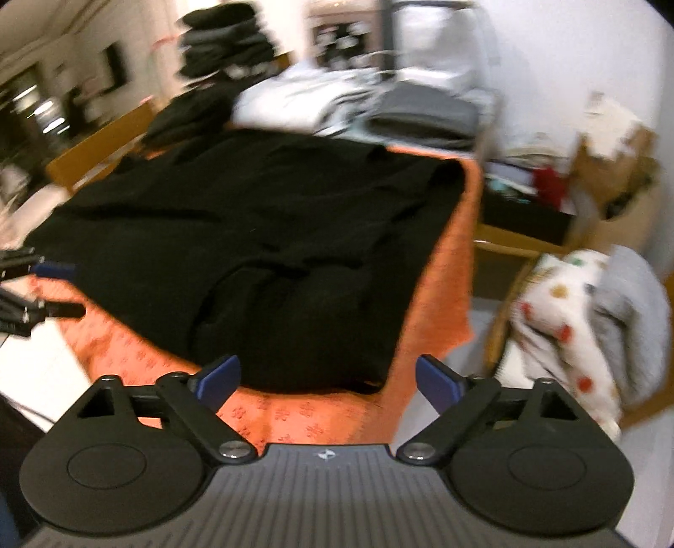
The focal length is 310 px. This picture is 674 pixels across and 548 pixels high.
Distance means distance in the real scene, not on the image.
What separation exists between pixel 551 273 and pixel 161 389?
0.687 m

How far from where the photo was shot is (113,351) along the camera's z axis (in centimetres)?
25.8

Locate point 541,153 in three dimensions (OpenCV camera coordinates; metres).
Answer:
(0.705, -0.430, 0.802)

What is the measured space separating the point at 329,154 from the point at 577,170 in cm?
96.3

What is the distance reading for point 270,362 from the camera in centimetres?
22.1

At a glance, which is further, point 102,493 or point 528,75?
point 528,75

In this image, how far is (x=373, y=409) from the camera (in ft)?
0.739

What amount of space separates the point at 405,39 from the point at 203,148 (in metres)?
0.617

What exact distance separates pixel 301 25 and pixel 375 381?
56.60 inches

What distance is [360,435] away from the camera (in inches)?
8.57

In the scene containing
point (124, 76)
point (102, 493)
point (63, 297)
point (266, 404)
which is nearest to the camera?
point (102, 493)

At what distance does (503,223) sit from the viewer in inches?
32.37

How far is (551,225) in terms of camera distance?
741mm

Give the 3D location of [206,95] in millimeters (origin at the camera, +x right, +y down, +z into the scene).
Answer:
(-254, -389, 529)

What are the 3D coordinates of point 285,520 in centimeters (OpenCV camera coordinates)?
(-0.7, 3.8, 4.0)

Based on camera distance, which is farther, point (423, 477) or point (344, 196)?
point (344, 196)

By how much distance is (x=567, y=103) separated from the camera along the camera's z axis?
736 millimetres

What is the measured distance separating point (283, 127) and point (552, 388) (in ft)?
2.025

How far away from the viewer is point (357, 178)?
0.386m

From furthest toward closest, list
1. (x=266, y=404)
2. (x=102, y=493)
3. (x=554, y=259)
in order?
1. (x=554, y=259)
2. (x=266, y=404)
3. (x=102, y=493)

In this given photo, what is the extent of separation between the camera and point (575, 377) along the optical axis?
433mm

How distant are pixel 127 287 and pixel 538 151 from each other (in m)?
1.141
